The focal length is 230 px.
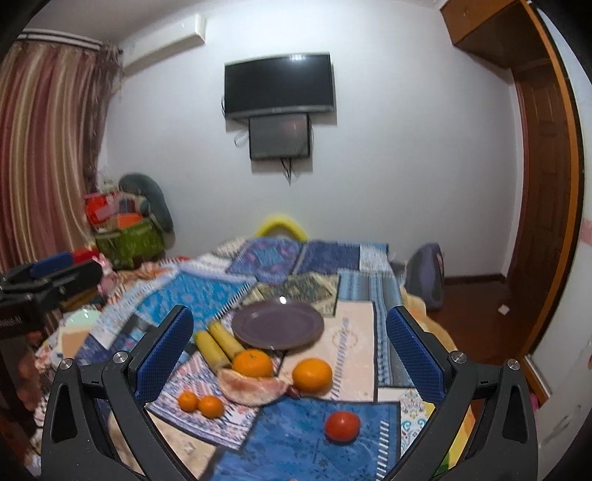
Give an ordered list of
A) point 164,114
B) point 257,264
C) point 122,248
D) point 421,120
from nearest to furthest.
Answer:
point 257,264 < point 421,120 < point 122,248 < point 164,114

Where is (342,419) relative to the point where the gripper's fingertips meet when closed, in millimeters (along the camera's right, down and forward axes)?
(69, 191, 100)

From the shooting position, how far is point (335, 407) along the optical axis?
279 mm

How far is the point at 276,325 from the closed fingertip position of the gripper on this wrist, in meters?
0.373

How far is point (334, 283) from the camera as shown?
632 millimetres

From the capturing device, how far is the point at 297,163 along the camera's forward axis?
1458 millimetres

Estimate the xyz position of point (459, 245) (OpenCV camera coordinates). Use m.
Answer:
(1.370, 0.003, 1.468)

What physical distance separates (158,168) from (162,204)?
1.033 ft

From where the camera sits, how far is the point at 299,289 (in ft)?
2.038

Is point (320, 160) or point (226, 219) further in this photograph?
point (226, 219)

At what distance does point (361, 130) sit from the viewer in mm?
1322

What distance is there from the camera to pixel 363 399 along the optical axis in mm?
286

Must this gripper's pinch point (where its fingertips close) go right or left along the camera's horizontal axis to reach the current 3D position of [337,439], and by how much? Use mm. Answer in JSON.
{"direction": "right", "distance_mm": 63}

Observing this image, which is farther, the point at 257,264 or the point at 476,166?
the point at 476,166

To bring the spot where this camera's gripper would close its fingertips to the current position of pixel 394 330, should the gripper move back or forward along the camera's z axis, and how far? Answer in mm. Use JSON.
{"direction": "back", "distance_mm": 27}

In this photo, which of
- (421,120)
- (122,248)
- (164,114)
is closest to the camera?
(421,120)

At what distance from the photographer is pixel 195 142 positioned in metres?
1.488

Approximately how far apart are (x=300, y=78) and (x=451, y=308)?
1.900 m

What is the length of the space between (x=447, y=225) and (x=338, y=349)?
1557 millimetres

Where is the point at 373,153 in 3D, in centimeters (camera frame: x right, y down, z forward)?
(56.0, -60.9, 136.1)

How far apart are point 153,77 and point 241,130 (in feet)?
3.529

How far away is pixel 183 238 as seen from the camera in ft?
5.734

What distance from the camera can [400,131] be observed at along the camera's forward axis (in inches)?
50.35

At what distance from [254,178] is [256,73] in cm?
76.0

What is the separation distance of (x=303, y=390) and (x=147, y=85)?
2308mm

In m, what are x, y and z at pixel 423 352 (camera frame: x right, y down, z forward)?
(0.055, 0.043, 0.074)
